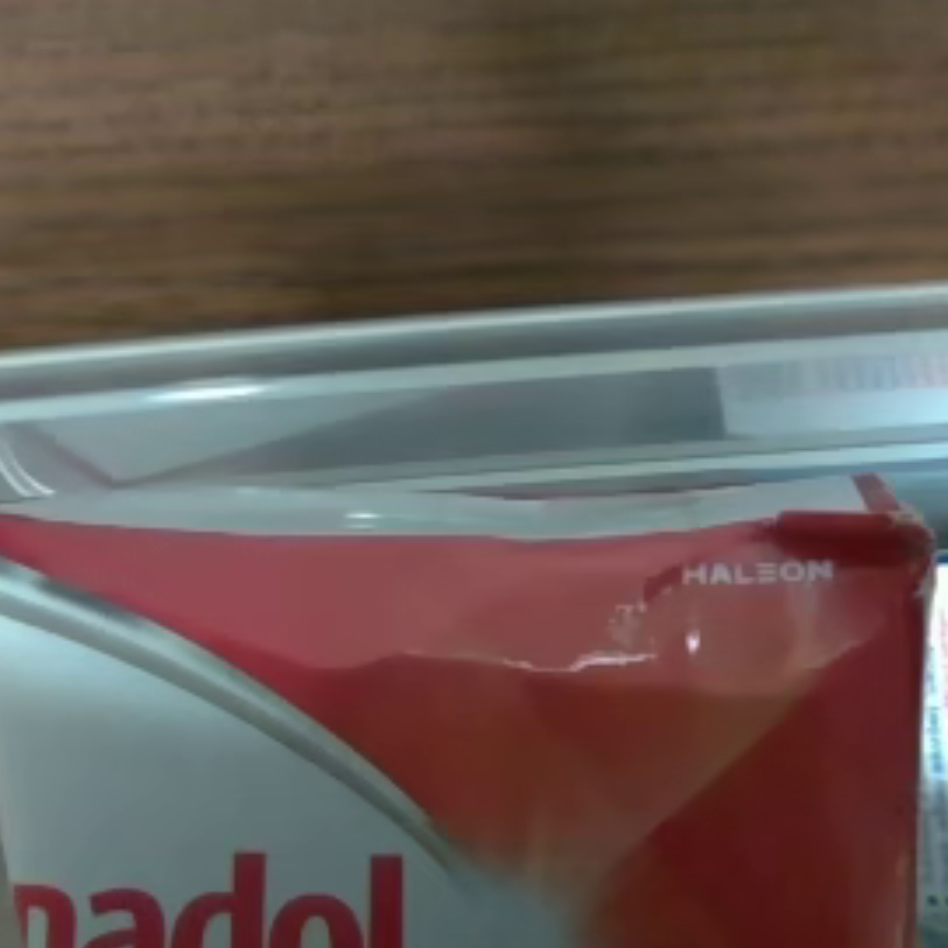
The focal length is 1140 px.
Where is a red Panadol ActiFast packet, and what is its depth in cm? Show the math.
Pixel: (453, 760)
Opposite edges: (5, 839), (914, 839)
Size in pixels = 914 − 5 = 909 px
Actual size ≈ 5.5 cm
Distance from the camera = focal length × actual size ÷ size in pixels = 1140 × 5.5 ÷ 909 = 6.9 cm
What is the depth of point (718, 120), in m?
0.191
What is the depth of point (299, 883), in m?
0.067
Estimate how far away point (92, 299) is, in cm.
18.7
